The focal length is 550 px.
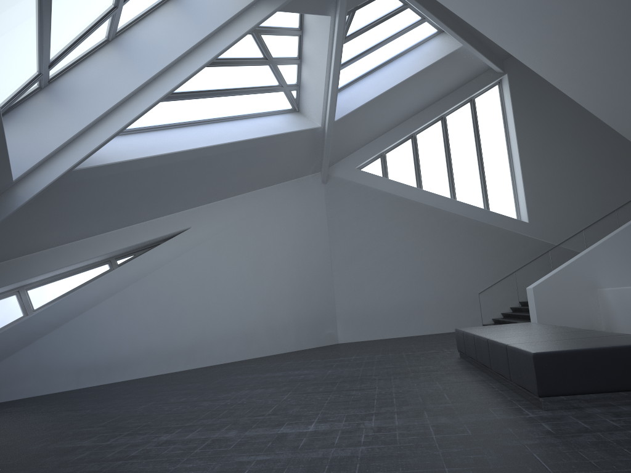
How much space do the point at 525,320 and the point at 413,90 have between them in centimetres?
860

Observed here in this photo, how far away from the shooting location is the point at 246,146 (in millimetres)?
15016

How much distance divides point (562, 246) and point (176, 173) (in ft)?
47.8

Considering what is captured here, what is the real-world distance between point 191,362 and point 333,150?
29.0 feet

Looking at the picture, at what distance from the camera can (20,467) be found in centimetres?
500

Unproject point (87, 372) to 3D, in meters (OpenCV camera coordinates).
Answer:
(-4.83, 2.90, 11.60)

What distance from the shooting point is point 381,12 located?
56.1ft

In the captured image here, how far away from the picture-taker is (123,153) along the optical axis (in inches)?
477

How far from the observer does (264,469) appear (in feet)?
13.8

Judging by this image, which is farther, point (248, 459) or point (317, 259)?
point (317, 259)

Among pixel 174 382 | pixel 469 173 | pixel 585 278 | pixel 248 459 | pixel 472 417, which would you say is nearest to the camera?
pixel 248 459

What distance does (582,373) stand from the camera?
5363 mm

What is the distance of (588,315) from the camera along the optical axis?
1317 centimetres

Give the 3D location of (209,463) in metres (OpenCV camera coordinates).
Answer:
(-0.88, 1.89, 4.54)

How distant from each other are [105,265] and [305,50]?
826 centimetres

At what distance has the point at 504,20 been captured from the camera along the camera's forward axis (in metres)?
12.2

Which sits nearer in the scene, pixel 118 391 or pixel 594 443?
pixel 594 443

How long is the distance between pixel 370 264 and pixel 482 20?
893 centimetres

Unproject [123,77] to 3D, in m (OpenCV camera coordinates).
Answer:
(-3.77, -3.13, 10.72)

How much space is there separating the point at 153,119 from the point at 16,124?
12.4ft

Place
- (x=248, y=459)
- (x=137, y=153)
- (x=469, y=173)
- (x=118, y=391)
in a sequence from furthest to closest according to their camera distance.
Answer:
1. (x=469, y=173)
2. (x=137, y=153)
3. (x=118, y=391)
4. (x=248, y=459)

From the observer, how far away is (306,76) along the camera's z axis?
1658cm

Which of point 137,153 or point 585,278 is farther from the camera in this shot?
point 585,278
